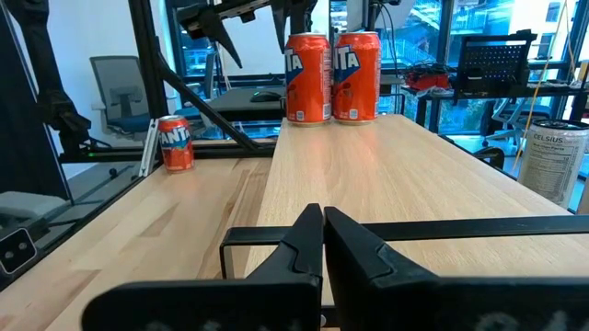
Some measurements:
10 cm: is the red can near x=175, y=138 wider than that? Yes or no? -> No.
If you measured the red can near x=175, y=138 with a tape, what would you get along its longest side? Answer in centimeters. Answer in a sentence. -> It measures roughly 13.0 cm.
